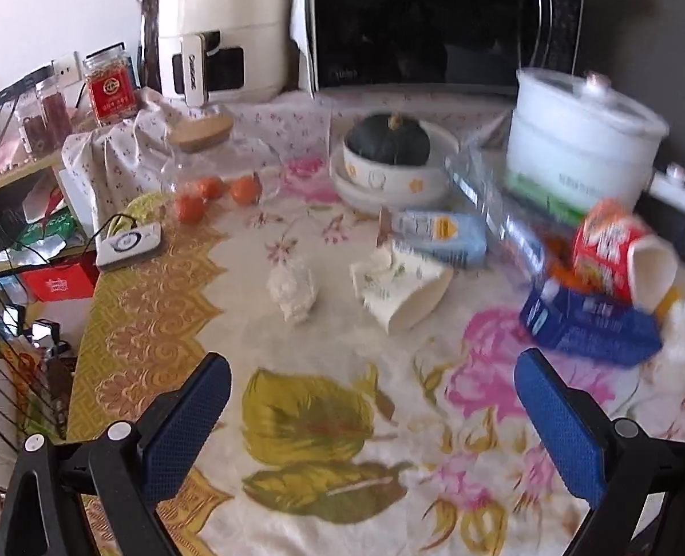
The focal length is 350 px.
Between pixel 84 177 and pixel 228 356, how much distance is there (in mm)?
483

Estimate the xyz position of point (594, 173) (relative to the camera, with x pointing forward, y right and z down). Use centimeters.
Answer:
(33.5, 30.4, -12.5)

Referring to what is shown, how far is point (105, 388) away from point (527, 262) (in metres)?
0.439

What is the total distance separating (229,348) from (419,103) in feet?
1.555

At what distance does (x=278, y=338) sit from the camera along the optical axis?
0.317 m

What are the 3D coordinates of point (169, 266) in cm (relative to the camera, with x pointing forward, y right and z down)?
(39.1, -21.1, -1.1)

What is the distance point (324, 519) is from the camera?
20.1 cm

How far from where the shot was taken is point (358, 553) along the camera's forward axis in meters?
0.182

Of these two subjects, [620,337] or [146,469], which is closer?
[146,469]

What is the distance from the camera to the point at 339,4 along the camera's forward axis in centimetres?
37.6

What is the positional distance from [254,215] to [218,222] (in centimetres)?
5.2

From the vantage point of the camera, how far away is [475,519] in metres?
0.191

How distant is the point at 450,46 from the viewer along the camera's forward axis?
437 mm

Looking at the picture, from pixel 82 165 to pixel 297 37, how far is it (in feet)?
1.440

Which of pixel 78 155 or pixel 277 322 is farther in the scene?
pixel 78 155

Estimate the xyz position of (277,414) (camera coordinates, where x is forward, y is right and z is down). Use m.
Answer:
(0.263, -0.053, 0.108)

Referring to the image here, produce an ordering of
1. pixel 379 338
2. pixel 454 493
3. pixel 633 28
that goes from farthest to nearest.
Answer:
pixel 633 28 → pixel 379 338 → pixel 454 493

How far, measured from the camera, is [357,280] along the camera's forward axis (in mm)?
334

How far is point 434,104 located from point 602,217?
371mm

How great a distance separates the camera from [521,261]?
12.87 inches

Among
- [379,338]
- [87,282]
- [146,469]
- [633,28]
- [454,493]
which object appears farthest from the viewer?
[87,282]

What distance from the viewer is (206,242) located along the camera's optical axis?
0.422m

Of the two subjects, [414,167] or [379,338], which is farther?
[414,167]
